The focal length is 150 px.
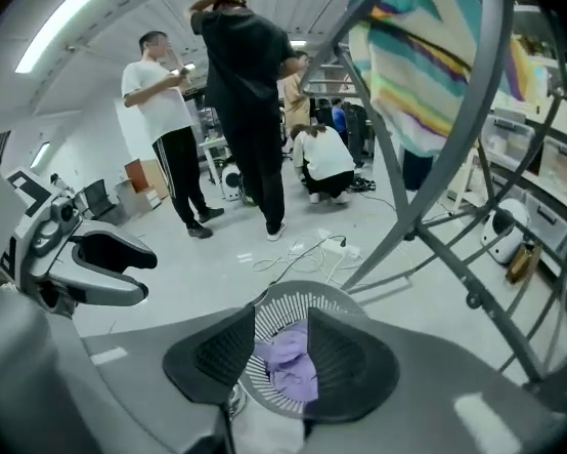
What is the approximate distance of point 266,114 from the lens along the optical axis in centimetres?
71.2

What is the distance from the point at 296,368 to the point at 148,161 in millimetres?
3863

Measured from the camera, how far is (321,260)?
856 millimetres

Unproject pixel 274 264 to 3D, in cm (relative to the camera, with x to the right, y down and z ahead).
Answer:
(-5.1, 22.4, 89.1)

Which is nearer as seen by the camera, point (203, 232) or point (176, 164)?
point (176, 164)

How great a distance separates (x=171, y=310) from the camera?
0.69m

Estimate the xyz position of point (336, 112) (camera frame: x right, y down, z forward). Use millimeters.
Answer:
(896, -1951, 2213)

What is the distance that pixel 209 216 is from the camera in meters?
1.50

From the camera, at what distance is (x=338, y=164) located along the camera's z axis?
113.1 cm

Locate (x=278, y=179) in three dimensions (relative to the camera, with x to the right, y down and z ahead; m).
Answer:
(-0.028, -0.296, 0.945)

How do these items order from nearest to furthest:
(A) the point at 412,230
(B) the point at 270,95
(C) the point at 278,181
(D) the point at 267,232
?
(A) the point at 412,230 → (B) the point at 270,95 → (C) the point at 278,181 → (D) the point at 267,232

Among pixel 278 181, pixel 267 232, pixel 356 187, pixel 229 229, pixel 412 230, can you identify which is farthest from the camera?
pixel 356 187

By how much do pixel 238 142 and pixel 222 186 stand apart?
3.362 ft

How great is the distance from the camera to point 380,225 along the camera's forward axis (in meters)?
1.03

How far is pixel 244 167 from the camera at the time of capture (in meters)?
0.93

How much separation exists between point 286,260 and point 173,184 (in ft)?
3.30

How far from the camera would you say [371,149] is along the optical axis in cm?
284.6

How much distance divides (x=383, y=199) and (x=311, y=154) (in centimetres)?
83.5

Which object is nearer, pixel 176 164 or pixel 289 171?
pixel 176 164

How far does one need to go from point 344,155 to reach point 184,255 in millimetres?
1503

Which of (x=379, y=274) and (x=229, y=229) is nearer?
(x=379, y=274)

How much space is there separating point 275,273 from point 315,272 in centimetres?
22.1

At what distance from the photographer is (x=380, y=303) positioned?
0.58m
